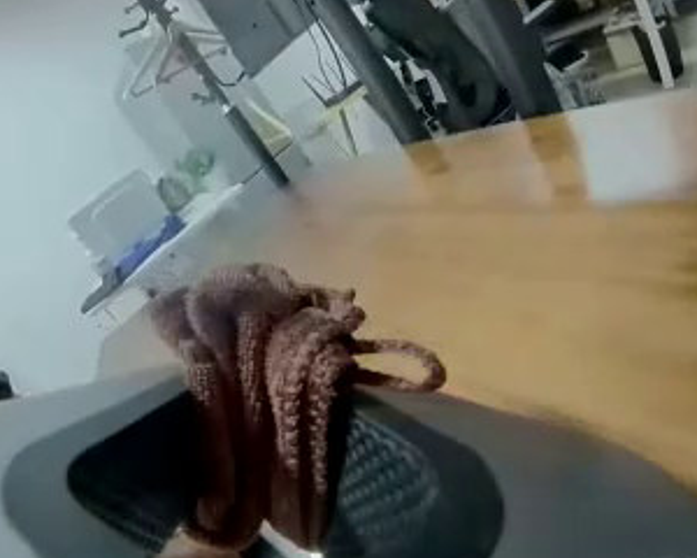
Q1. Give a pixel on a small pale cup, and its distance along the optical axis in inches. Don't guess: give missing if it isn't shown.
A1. missing

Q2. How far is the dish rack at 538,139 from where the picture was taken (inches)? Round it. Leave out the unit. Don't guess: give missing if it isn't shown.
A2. missing

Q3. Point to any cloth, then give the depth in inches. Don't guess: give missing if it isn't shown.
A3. 266,384, 4 in

